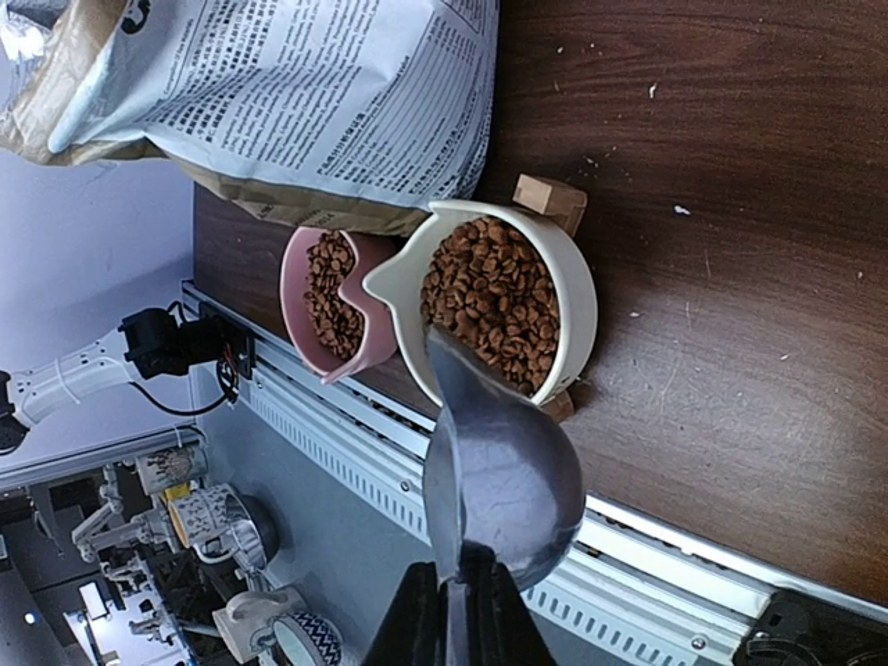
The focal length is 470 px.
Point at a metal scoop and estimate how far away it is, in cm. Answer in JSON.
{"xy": [504, 493], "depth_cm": 9.3}
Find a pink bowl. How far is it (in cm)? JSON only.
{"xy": [371, 250], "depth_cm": 32.5}
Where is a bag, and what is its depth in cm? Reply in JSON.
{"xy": [335, 114], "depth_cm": 18.1}
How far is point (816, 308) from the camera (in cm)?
18.3
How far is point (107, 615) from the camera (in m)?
2.62
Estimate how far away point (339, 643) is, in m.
0.55
